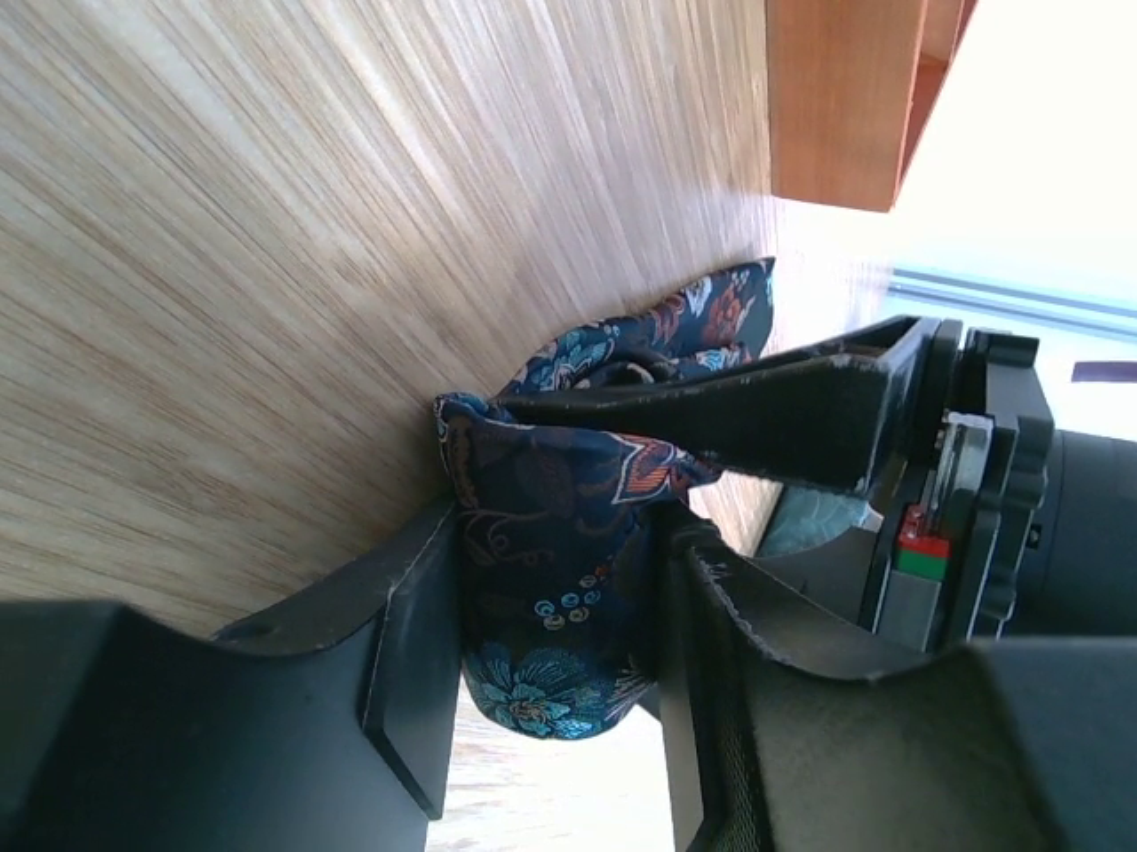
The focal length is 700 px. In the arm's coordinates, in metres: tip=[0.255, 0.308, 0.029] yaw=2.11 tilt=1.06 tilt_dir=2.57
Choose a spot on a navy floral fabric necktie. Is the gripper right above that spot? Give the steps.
Navy floral fabric necktie: at (558, 575)
Going straight down, the gripper lands at: (558, 509)
Offset right in the image ≈ -0.025 m
Offset up in the image ≈ 0.007 m, ignoring height (the point only appears below the landing spot because of the viewpoint)
Image right, in the arm's axes = (cos(yaw), sin(yaw)) = (cos(2.11), sin(2.11)) = (-0.513, 0.858)
Image up, in the arm's axes = (-sin(yaw), cos(yaw)) = (-0.858, -0.513)
Move = offset right · image right + offset up · image up = -0.025 · (-0.513, 0.858) + 0.007 · (-0.858, -0.513) = (0.007, -0.025) m
Goal = tip + move = (0.255, 0.308) + (0.007, -0.025) = (0.262, 0.283) m
Length of the move = √(0.007² + (-0.025)²) = 0.026 m
Lined up (within 0.02 m)? 0.026 ≥ 0.02, so no
